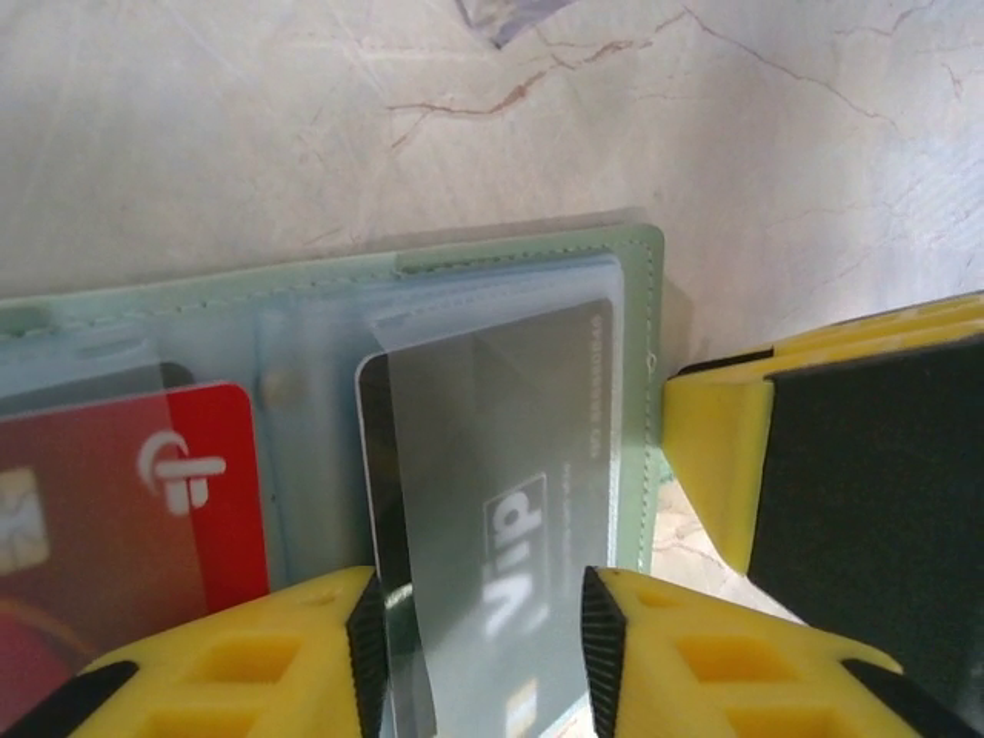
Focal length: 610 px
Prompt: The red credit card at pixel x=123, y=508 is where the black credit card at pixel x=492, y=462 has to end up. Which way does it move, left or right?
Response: left

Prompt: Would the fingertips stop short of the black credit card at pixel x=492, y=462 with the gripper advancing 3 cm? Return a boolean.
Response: false

